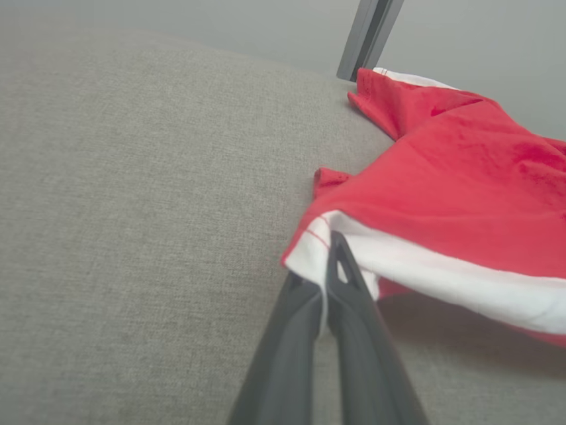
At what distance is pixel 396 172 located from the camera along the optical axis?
185mm

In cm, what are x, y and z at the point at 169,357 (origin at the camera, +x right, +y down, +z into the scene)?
(-4.6, 5.9, 14.4)

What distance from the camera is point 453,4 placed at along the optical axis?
20.58 inches

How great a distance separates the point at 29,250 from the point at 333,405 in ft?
0.50

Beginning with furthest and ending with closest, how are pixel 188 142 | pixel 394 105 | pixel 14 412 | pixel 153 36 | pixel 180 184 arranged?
pixel 153 36
pixel 394 105
pixel 188 142
pixel 180 184
pixel 14 412

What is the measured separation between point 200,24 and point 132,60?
1.161 feet

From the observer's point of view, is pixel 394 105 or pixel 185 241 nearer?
pixel 185 241

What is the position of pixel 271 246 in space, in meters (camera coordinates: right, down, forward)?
(-0.006, 0.019, 0.183)

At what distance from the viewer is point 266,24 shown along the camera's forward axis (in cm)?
56.9

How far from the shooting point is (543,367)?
16.6 cm

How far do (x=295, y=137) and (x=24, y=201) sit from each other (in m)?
0.17

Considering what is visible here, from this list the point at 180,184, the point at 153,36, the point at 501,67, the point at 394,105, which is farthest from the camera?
the point at 501,67

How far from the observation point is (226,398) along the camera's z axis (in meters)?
0.14

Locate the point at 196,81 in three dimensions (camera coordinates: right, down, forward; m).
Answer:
(-0.073, -0.111, 0.285)

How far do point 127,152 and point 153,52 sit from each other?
0.485 ft

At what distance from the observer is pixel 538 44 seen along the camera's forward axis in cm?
55.1

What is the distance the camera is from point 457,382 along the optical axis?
0.15 metres

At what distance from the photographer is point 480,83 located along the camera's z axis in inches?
24.61

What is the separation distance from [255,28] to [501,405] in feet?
2.03

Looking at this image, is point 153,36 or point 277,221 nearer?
point 277,221

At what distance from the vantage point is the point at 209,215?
190 millimetres

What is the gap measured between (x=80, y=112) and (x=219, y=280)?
0.506 ft

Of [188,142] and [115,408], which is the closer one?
[115,408]
